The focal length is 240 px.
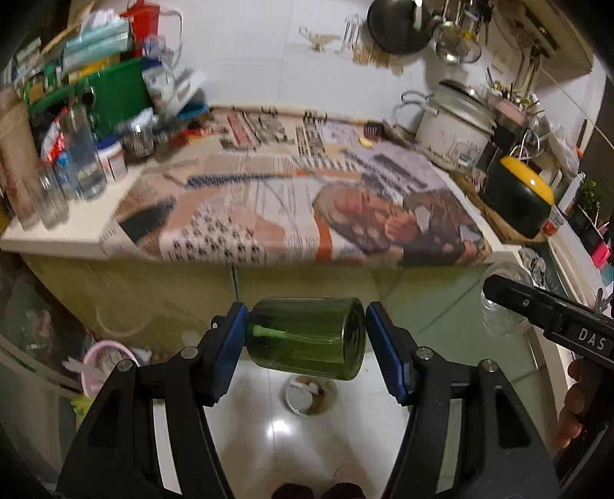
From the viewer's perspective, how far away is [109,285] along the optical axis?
37.5 centimetres

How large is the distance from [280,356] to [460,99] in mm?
761

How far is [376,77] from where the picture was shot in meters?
0.607

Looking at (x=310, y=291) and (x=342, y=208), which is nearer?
(x=342, y=208)

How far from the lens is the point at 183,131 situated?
52.6cm

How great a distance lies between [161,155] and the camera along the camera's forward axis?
17.39 inches

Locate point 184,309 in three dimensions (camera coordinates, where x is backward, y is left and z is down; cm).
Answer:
(-47.3, 27.9, 14.1)

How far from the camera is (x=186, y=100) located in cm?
45.5

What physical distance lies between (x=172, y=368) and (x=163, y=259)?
0.293 metres

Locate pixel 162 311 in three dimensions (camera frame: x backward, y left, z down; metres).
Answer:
(-0.481, 0.353, 0.156)

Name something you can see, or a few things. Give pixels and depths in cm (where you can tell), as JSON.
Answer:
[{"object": "small round metal dish", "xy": [309, 394], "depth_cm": 80.7}, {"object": "green plastic crate", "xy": [111, 91]}, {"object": "glossy white tiled floor", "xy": [269, 434], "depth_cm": 69.5}, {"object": "pink plastic basket", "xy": [104, 363]}, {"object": "white rice cooker", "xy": [453, 126], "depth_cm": 53.3}]

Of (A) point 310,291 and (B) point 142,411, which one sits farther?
(A) point 310,291

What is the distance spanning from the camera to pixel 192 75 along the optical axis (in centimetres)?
43.3

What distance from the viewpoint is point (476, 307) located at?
1.870 ft

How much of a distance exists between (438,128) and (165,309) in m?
0.901

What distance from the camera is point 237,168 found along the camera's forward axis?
0.437m

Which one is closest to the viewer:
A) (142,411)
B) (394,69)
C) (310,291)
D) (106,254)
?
(142,411)

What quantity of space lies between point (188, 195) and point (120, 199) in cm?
14.6
